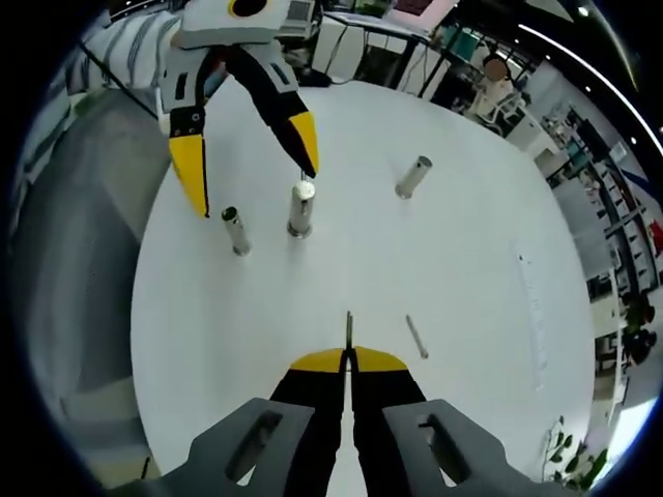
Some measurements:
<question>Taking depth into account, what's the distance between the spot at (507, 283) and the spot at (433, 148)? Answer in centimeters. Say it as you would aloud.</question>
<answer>twenty-eight centimetres</answer>
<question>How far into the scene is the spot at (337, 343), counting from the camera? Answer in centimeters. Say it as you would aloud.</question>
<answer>nineteen centimetres</answer>
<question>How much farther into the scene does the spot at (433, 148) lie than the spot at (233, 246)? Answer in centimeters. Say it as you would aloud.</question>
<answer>sixteen centimetres</answer>
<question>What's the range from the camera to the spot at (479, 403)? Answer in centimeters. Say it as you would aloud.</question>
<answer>nineteen centimetres</answer>
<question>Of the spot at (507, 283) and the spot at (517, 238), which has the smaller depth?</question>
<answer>the spot at (507, 283)</answer>
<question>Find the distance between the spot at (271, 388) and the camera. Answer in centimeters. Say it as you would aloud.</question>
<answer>sixteen centimetres</answer>
